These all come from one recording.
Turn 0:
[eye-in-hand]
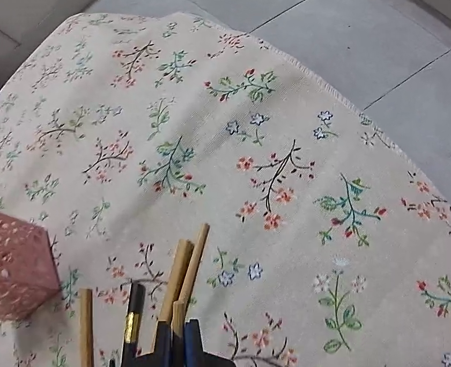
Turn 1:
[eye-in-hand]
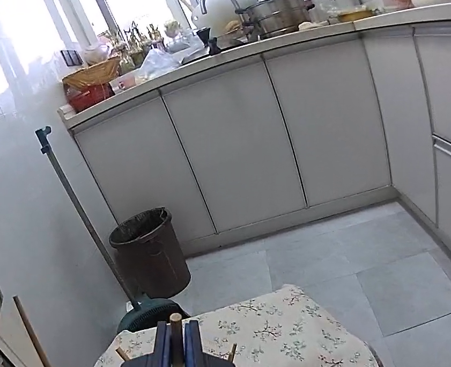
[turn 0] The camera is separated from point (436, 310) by 15 cm.
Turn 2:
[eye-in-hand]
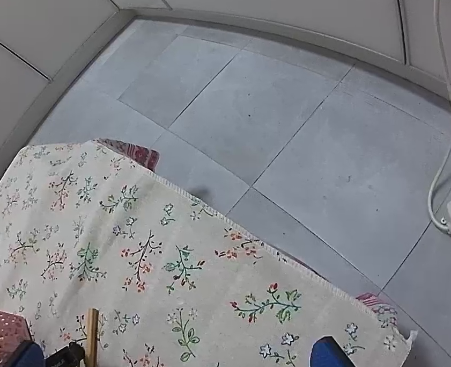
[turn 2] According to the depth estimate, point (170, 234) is 30 cm from the camera.
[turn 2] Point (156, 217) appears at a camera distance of 32 cm.
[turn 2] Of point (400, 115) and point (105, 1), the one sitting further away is point (105, 1).
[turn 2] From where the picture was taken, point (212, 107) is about 77 cm away.
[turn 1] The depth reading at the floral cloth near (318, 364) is 48 cm.
